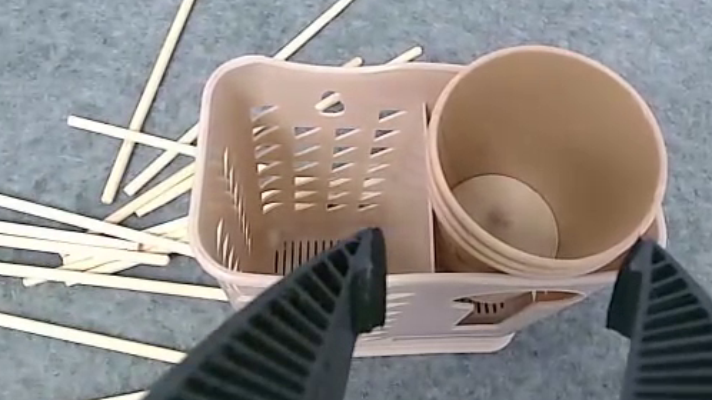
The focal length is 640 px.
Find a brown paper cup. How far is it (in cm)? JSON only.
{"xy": [546, 150], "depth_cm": 24.8}
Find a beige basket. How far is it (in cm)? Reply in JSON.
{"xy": [292, 176], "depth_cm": 28.3}
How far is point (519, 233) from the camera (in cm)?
26.1
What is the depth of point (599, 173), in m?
0.230
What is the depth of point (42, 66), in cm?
35.2
